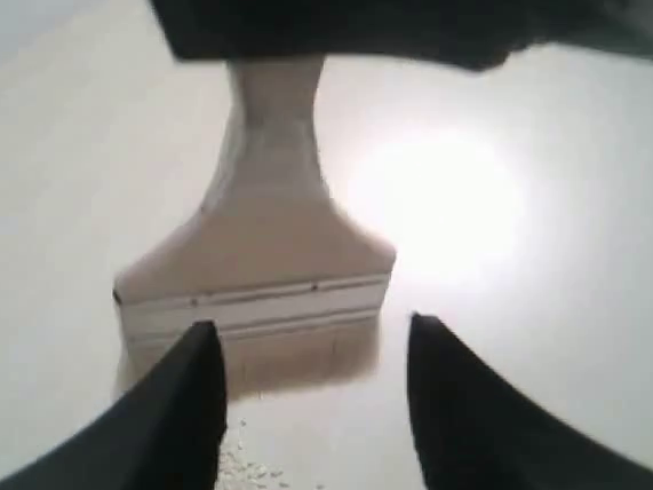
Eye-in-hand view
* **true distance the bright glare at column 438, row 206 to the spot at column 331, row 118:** 13.9 cm.
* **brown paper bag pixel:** No brown paper bag in this image.
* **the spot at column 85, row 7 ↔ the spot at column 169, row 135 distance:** 24.3 cm.
